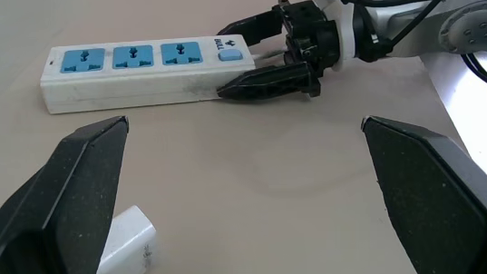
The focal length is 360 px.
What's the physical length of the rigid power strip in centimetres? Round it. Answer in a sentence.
The true length of the rigid power strip, not its pixel size, is 17cm.
